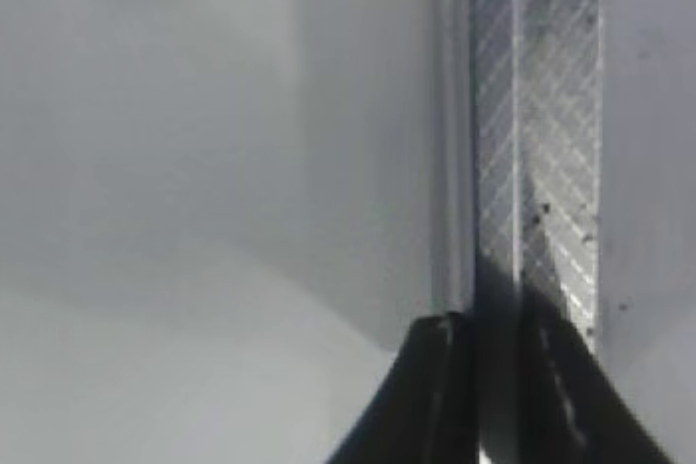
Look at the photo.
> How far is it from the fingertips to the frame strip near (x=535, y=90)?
39 millimeters
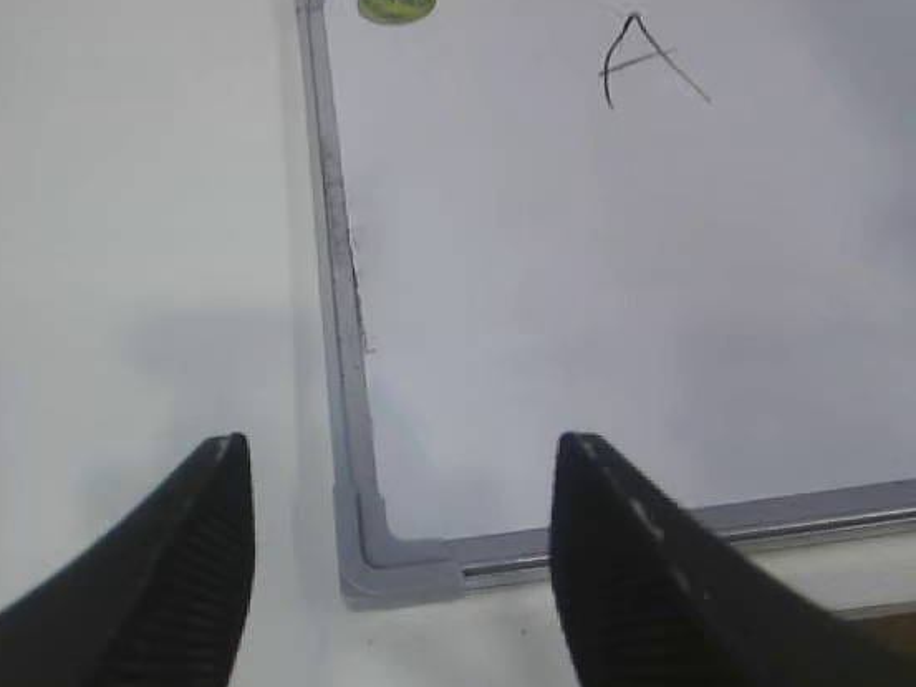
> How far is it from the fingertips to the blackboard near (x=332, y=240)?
318 millimeters
